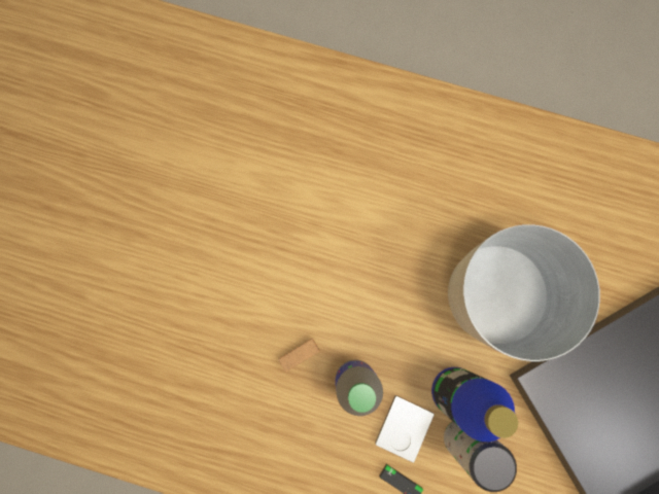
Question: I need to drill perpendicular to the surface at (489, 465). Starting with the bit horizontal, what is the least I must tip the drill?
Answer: 90°

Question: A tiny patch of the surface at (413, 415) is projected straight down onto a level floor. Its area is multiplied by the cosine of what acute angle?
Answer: 0°

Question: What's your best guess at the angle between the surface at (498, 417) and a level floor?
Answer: 0°

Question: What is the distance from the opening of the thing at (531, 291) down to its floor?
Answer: 12.0 cm

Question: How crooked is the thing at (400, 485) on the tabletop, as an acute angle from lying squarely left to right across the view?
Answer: 33°

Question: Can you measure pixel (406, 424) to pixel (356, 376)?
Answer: 14.4 cm

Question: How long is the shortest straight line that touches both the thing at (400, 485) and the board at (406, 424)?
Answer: 1.8 cm

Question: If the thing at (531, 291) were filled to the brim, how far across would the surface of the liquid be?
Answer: 15.6 cm

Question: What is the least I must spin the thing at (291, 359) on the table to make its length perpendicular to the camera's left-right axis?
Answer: 58°

